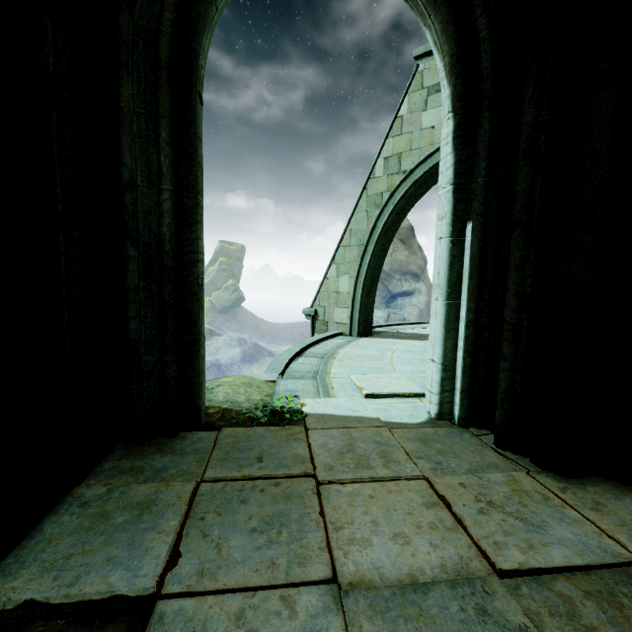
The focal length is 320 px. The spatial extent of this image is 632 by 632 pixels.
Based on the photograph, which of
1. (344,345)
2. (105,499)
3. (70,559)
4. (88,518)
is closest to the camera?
(70,559)

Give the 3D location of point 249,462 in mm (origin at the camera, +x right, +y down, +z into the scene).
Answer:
(-504, 1108, 2389)

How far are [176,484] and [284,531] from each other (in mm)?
834

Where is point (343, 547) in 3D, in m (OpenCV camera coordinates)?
(0.15, 1.24, 1.69)

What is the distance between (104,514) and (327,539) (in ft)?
4.22

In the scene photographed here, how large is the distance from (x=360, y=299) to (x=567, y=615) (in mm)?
7111

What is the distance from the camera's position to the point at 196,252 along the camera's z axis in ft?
9.40

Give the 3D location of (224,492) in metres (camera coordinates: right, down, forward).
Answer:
(-0.60, 1.16, 2.08)

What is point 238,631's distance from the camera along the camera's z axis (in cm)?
122

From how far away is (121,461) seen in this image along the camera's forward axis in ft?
7.96

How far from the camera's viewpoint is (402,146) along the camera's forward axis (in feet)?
24.1

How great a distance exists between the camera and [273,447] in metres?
2.61

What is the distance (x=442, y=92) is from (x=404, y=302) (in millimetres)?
50270

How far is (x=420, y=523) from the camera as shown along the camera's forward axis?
1.87 m

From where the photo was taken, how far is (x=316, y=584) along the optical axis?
147cm

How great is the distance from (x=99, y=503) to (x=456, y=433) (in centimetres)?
290

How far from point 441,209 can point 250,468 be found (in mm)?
2986

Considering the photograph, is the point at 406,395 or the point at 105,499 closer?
the point at 105,499

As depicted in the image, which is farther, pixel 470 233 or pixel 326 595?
pixel 470 233

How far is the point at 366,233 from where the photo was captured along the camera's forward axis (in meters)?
8.05

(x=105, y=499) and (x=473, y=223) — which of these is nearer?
(x=105, y=499)

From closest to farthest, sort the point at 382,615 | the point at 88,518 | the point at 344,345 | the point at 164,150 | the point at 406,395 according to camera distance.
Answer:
1. the point at 382,615
2. the point at 88,518
3. the point at 164,150
4. the point at 406,395
5. the point at 344,345

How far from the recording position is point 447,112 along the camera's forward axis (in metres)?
3.16
